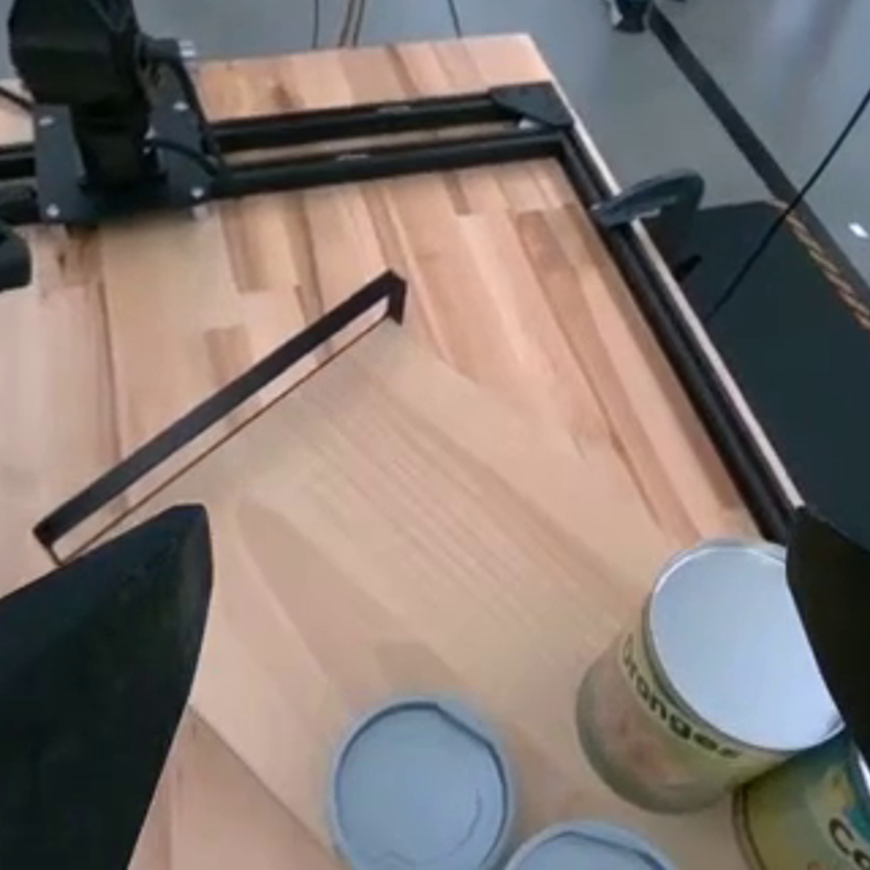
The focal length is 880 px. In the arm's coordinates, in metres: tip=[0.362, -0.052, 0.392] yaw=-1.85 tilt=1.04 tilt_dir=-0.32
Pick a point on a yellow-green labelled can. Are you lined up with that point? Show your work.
Yellow-green labelled can: pixel (705, 705)
Spot straight below the gripper: below the picture
Gap right in the picture ≈ 0.083 m
Gap up in the picture ≈ 0.035 m
Picture right, in the arm's axes = (cos(yaw), sin(yaw)) = (cos(-1.85), sin(-1.85)) = (-0.276, -0.961)
Picture up, in the arm's axes = (-sin(yaw), cos(yaw)) = (0.961, -0.276)
Move = gap right × picture right + gap up × picture up = 0.083 × (-0.276, -0.961) + 0.035 × (0.961, -0.276) = (0.011, -0.089) m
New position = tip + move = (0.362, -0.052) + (0.011, -0.089) = (0.373, -0.141) m
Distance to move = √(0.011² + (-0.089)²) = 0.090 m
Lined up (within 0.02 m)? 0.090 ≥ 0.02, so no
